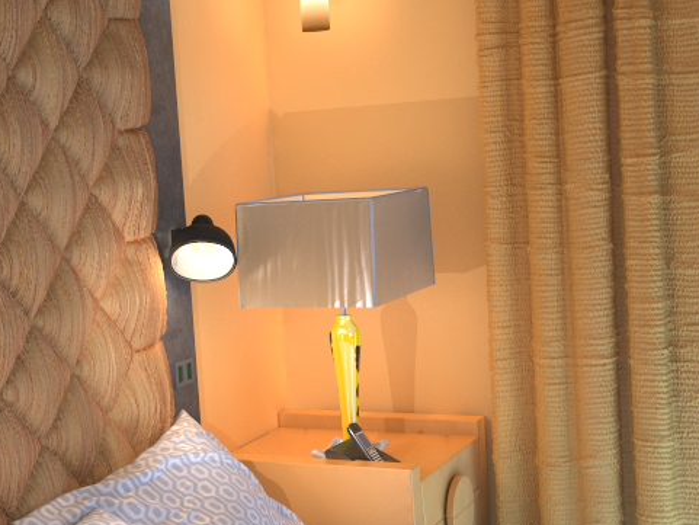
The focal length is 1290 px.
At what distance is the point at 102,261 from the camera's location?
3.22m

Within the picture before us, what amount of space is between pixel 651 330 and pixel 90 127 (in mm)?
1668

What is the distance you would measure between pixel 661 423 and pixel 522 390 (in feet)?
1.38

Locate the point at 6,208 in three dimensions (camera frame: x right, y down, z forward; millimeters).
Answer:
(-776, -123, 2859)

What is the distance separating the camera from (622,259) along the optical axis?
382 cm

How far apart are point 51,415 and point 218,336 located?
1022mm

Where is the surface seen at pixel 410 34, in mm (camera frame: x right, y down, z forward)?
(189, -719, 4121)

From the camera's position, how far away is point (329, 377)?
4365mm

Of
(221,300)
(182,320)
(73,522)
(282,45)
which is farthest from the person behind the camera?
(282,45)

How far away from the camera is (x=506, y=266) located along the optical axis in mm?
3899

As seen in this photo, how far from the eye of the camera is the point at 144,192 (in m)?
3.39

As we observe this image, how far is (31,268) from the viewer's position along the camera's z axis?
9.63 ft

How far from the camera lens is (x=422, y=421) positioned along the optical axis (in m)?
4.16

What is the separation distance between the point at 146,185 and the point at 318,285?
1.83ft

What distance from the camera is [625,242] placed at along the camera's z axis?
3749 mm

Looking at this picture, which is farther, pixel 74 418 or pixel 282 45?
pixel 282 45

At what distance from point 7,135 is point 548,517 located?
6.55 ft

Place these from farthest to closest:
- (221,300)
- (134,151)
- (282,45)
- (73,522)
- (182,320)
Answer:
(282,45), (221,300), (182,320), (134,151), (73,522)

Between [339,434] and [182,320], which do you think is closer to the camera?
[182,320]

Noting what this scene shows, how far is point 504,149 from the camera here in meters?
3.87

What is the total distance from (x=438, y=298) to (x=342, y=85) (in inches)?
29.9

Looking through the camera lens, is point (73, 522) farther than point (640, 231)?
No

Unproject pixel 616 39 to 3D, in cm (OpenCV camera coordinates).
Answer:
(74, -62, 370)
